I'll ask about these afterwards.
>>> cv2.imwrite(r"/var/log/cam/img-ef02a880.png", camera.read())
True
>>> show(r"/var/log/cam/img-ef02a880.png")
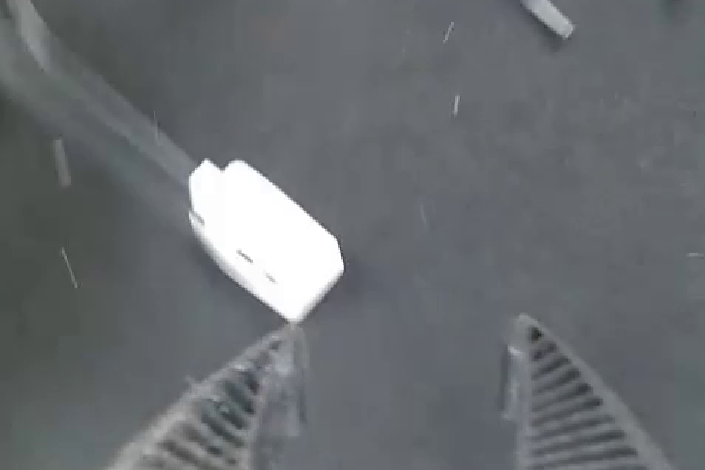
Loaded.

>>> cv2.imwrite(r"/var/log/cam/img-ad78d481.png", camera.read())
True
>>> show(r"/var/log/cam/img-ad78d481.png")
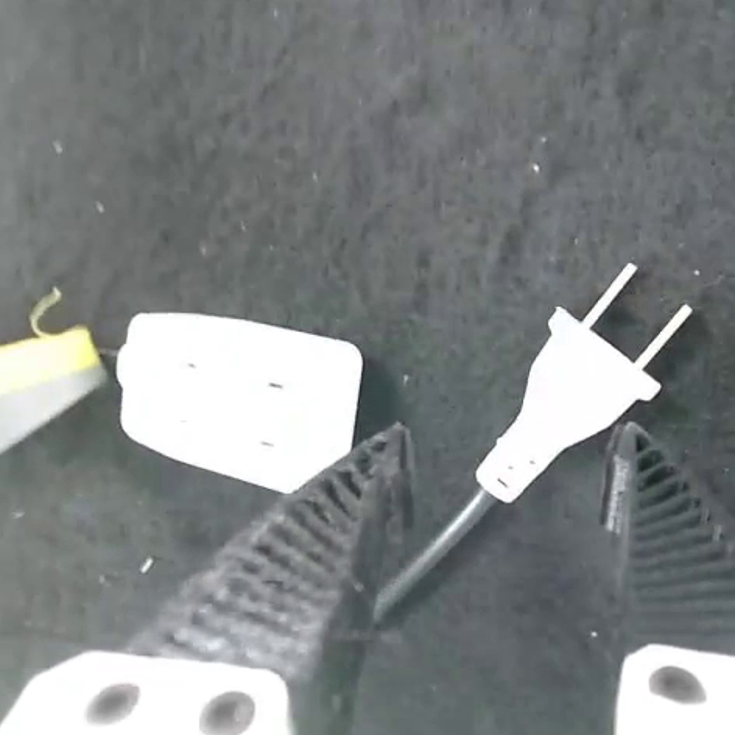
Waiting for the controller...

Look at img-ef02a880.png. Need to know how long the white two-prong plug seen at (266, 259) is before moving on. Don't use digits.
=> six centimetres
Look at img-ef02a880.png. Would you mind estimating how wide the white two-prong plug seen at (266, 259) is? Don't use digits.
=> three centimetres
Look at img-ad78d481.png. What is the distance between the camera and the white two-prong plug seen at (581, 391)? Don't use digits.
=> fourteen centimetres
